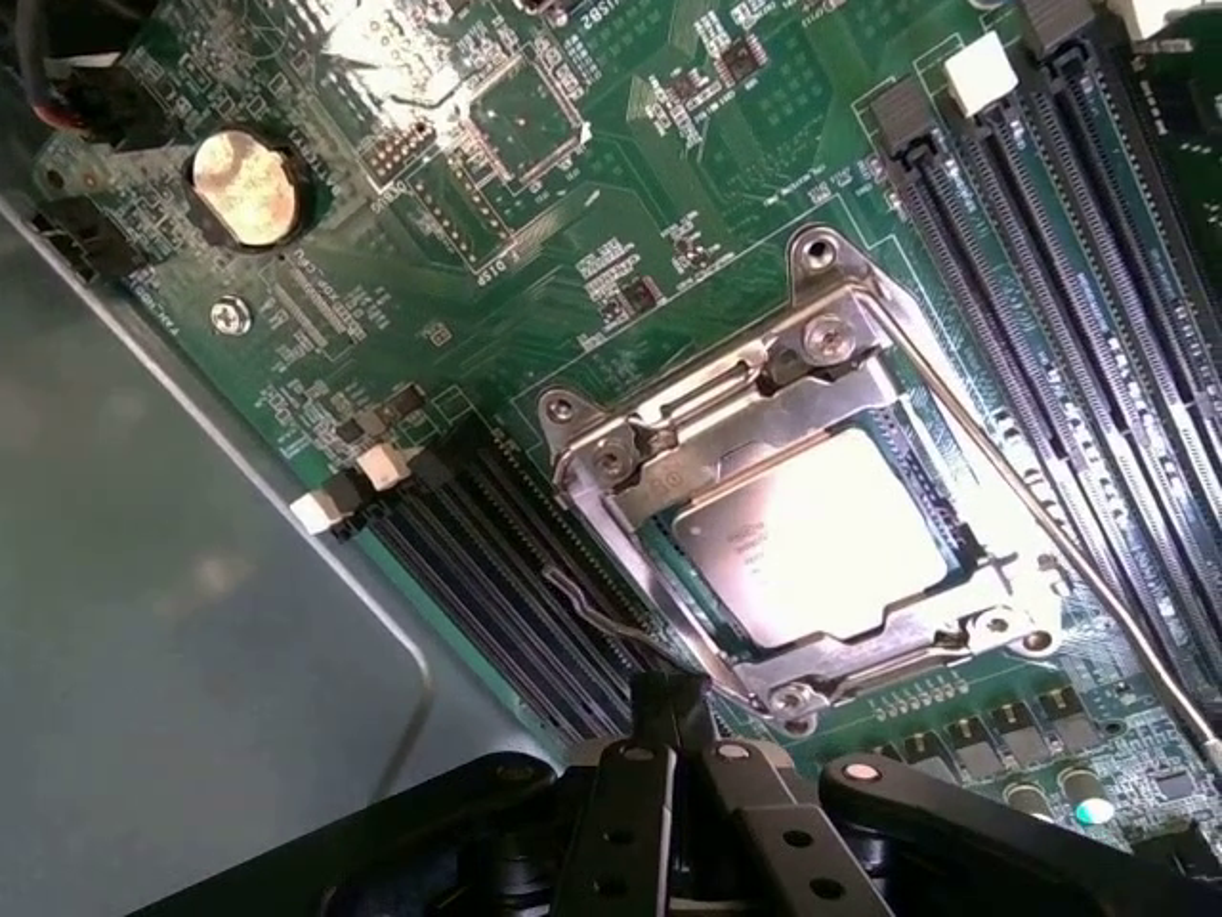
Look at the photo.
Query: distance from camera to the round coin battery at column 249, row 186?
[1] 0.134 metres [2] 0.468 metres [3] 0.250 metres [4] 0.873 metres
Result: 1
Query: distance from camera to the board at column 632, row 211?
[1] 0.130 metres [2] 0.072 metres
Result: 1
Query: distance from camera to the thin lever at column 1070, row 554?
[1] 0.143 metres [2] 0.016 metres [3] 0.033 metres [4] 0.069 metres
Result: 1
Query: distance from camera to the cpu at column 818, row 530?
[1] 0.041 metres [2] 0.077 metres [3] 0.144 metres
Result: 3
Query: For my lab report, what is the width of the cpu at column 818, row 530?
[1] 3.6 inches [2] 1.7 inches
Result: 2
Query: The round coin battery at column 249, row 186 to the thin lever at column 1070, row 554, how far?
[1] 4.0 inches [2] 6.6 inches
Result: 2
